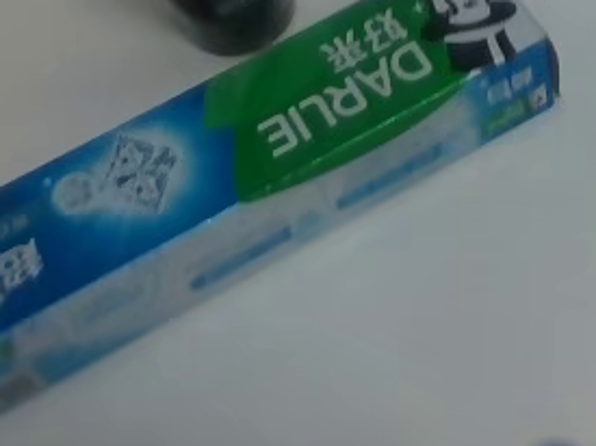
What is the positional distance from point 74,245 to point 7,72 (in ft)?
0.464

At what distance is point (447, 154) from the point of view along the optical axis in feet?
1.541

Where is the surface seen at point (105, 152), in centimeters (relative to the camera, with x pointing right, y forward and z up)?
(-6.6, 45.9, 2.4)

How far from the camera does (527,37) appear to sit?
0.444m

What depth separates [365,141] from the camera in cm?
44.2

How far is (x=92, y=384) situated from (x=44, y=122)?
12.3 centimetres

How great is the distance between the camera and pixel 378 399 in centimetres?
43.5

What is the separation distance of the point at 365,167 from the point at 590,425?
0.381 ft

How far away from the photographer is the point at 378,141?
0.445 metres

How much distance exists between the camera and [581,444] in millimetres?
409

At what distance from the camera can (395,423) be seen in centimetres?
42.9

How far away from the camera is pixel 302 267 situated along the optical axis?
1.538ft

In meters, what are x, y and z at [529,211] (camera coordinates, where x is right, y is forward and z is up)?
(0.082, 0.458, 0.004)

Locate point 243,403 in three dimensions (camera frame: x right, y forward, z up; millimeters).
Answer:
(-18, 446, -60)

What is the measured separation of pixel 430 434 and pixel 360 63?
0.129 meters

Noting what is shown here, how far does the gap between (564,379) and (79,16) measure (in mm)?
267

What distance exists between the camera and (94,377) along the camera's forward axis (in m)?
0.466

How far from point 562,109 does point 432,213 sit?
0.064m
